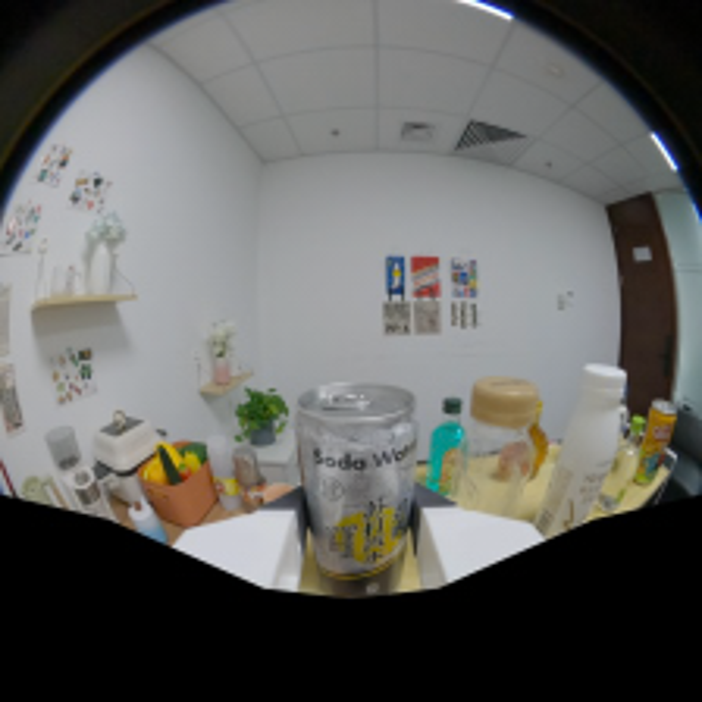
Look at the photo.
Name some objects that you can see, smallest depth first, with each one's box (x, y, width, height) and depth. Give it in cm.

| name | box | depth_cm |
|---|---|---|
| clear jar with tan lid | [458, 376, 81, 141] | 11.7 |
| green mouthwash bottle | [426, 398, 41, 97] | 23.1 |
| brown basket | [138, 461, 78, 65] | 48.8 |
| white bottle | [207, 436, 34, 75] | 58.5 |
| green potted plant | [235, 389, 53, 56] | 127.1 |

